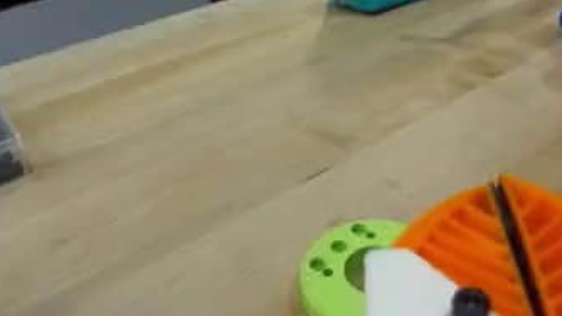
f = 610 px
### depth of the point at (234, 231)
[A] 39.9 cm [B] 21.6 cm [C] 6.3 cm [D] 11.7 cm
A

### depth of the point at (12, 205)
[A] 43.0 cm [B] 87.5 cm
A

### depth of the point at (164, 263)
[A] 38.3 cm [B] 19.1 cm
A

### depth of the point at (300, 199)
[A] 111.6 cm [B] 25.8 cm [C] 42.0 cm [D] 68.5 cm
C

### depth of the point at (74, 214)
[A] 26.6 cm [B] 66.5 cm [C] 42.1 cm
C

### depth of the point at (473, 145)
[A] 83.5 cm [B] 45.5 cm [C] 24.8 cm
B

